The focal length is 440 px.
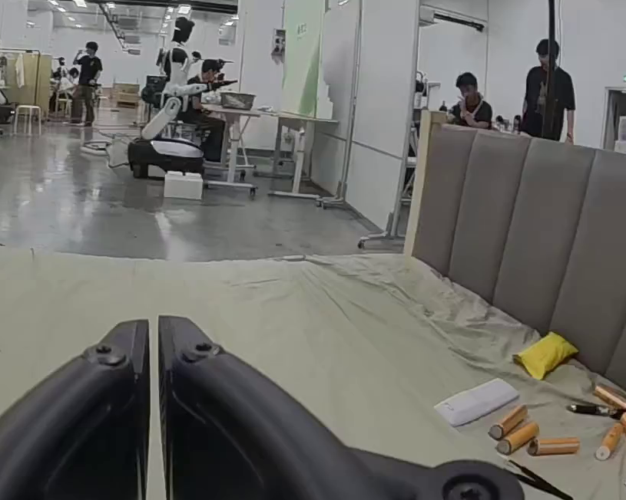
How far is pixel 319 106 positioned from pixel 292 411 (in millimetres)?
3813

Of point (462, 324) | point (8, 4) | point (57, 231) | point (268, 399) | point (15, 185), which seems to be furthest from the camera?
point (8, 4)

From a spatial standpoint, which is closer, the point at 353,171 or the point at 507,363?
the point at 507,363

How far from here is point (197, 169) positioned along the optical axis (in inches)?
146.33

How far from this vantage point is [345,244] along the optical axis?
284.3 centimetres

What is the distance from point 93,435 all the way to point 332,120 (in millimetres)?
3781

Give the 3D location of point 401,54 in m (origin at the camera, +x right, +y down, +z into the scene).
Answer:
(0.631, -1.200, 2.641)

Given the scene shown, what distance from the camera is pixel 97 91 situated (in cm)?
554.1

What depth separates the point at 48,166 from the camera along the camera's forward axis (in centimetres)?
361.8

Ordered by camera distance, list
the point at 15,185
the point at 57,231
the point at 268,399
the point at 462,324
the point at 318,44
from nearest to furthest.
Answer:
the point at 268,399 < the point at 462,324 < the point at 57,231 < the point at 15,185 < the point at 318,44

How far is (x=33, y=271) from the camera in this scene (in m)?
0.74

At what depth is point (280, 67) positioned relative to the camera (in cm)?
543.1

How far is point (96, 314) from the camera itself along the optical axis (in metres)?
0.67

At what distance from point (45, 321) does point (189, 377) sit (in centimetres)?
65.6

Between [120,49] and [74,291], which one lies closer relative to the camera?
[74,291]

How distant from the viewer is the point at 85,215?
8.464ft

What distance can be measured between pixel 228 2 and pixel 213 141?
318.4 centimetres

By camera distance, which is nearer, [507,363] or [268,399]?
[268,399]

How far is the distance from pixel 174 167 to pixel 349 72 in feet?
5.67

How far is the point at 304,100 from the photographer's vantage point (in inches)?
148.44

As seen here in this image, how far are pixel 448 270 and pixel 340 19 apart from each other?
322.1 centimetres

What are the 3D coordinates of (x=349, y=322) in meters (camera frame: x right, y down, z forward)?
(0.069, 0.132, 0.809)

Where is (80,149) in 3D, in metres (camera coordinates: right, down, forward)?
(-2.707, -1.129, 4.497)
